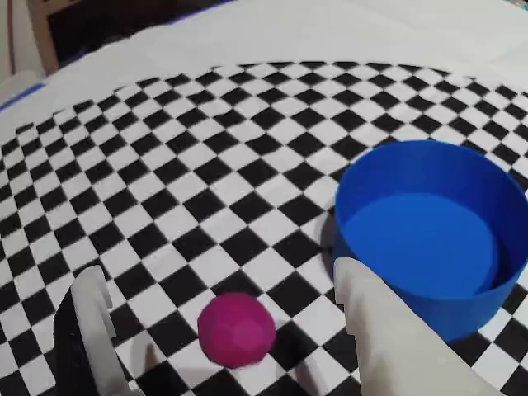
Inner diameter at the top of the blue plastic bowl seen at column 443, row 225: 98 millimetres
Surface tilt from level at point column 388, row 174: 88°
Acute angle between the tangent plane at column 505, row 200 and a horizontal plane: 88°
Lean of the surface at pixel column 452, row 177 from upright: 3°
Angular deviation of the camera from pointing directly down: 44°
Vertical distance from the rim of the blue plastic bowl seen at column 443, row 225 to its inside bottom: 40 millimetres
